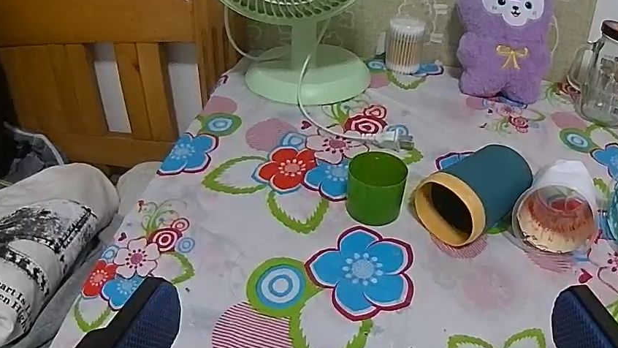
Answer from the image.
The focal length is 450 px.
Which way would a fan aimed from the green cup at [375, 188] at the white cup at [557, 213] push the air, right or left as seen by the camera?
Right.
Would cropping away the right half of the photo leave the purple plush toy in it?
No.
If this photo were printed on thin paper and viewed through the back against a light, would the white cup at [557, 213] appear to the left or right of the green cup at [375, 188]?
Left.
In a horizontally flipped copy of this photo, which side would the purple plush toy be on compared with the cotton swab jar, left or right?
Left.
